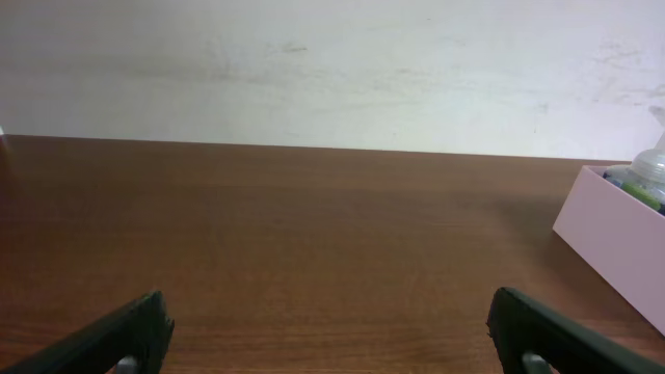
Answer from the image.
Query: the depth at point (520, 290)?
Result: roughly 34.0 cm
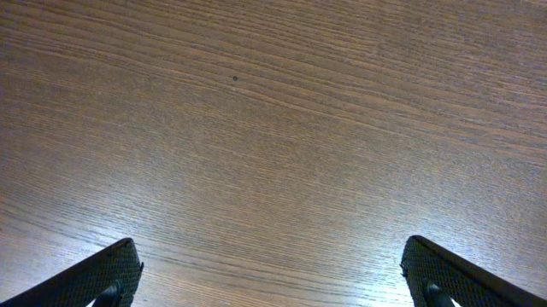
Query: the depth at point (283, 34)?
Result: roughly 20.6 cm
